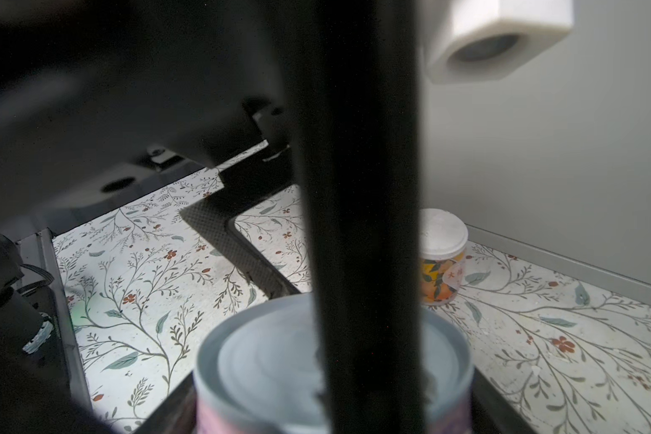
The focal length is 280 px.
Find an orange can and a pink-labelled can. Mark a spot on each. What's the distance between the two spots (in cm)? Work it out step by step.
Orange can: pixel (442, 230), depth ≈ 27.9 cm
Pink-labelled can: pixel (243, 397), depth ≈ 5.6 cm
Offset across the image ≈ 12.3 cm
Depth offset = 27.9 - 5.6 = 22.3 cm
Distance = √(offset across the image² + depth offset²) = √(12.3² + 22.3²) = 25.5 cm
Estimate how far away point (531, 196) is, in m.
0.293
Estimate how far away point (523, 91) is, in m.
0.255
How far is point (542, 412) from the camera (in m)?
0.215
